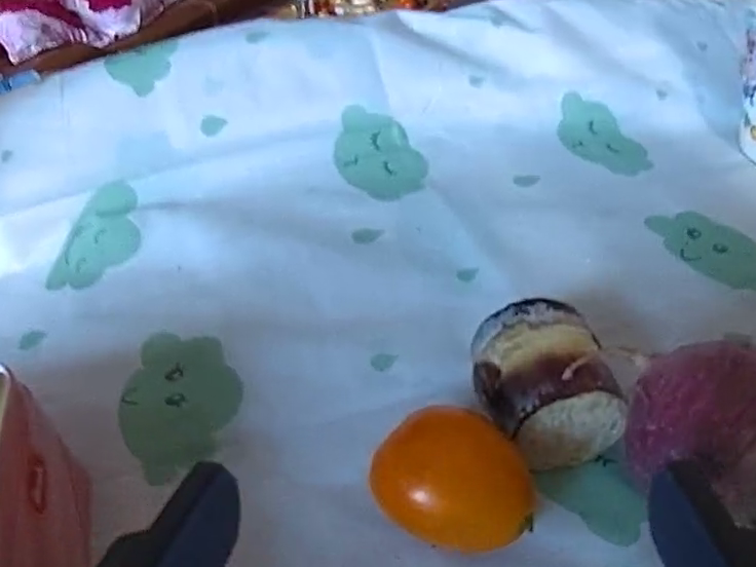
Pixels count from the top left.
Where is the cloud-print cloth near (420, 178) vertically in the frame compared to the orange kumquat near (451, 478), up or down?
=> up
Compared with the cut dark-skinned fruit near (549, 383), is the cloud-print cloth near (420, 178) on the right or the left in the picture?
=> left
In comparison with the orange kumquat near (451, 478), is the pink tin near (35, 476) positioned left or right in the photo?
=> left
